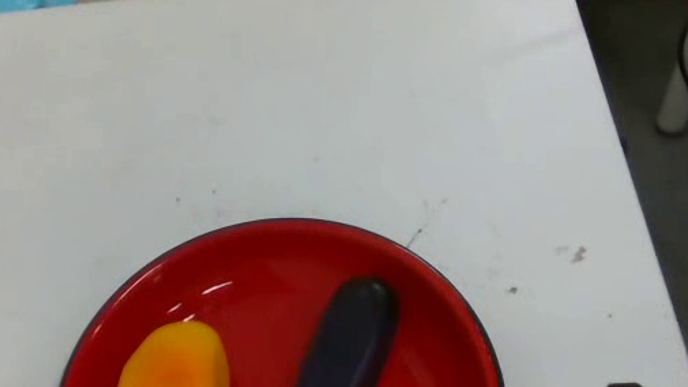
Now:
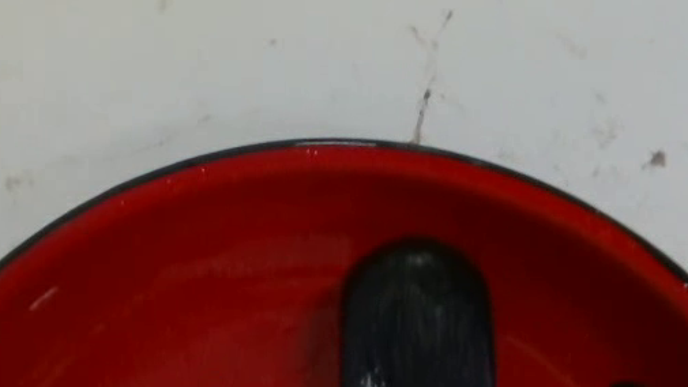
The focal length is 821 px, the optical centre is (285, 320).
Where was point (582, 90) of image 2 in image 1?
[492, 250]
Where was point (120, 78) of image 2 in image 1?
[285, 182]
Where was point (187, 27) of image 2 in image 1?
[323, 170]
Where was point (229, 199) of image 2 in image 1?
[307, 241]
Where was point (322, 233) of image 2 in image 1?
[343, 269]
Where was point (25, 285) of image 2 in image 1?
[210, 247]
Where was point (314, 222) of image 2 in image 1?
[341, 263]
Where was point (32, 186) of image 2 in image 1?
[228, 215]
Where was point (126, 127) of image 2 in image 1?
[278, 203]
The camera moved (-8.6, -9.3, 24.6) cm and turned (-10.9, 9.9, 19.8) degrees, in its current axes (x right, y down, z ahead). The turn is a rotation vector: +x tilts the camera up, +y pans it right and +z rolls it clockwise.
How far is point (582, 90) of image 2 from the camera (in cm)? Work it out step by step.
Match in image 1: (492, 250)
Lens distortion: small
With the camera's turn undone = (492, 250) rotated by (10.9, -9.9, -19.8) degrees = (290, 51)
Shift in x = 290 - 582 = -292 px
Pixels from centre = 290 - 285 = 5 px
Depth = (focal length * move right - pixels from centre * move ahead) / shift = (821 * (-8.6) - 5 * 24.6) / (-292) = (-7060.6 - 123) / (-292) = -7183.6 / (-292) = 24.6 cm
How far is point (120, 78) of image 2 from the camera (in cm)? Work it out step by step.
Match in image 1: (285, 182)
Lens distortion: small
With the camera's turn undone = (285, 182) rotated by (10.9, -9.9, -19.8) degrees = (62, 47)
Shift in x = 62 - 120 = -58 px
Pixels from centre = 62 - 285 = -223 px
Depth = (focal length * move right - pixels from centre * move ahead) / shift = (821 * (-8.6) - (-223) * 24.6) / (-58) = (-7060.6 - (-5485.8)) / (-58) = -1574.8 / (-58) = 27.2 cm
